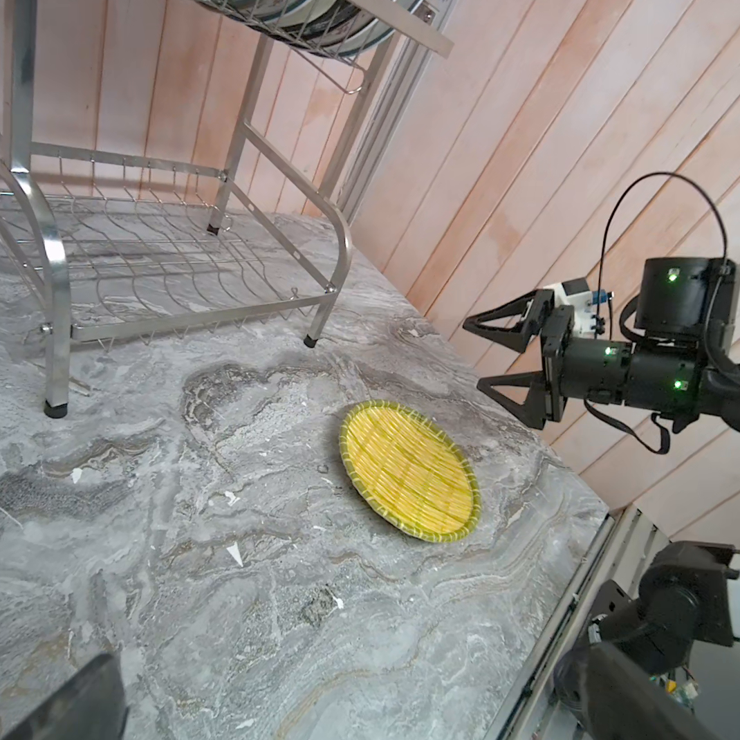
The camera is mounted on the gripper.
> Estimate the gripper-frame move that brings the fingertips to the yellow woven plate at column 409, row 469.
6.2 centimeters right; 20.6 centimeters down; 37.0 centimeters forward.
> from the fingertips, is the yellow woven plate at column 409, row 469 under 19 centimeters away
No.
